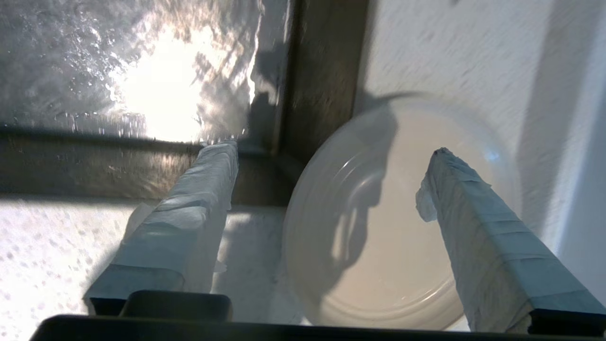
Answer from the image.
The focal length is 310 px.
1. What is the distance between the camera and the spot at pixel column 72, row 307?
approx. 20.1 centimetres
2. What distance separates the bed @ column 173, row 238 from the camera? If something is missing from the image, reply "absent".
absent
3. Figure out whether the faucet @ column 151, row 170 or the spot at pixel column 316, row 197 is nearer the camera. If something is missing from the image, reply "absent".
absent
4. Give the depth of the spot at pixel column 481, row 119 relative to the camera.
approx. 24.7 centimetres
